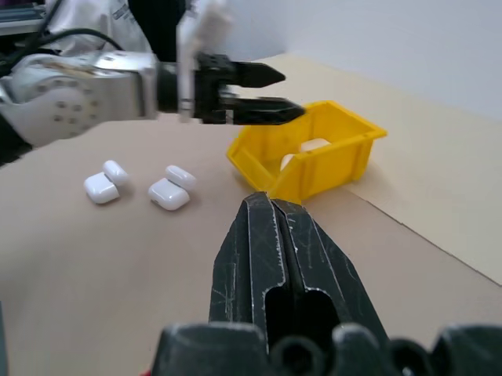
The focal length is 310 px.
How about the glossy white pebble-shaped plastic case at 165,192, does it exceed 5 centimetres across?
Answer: no
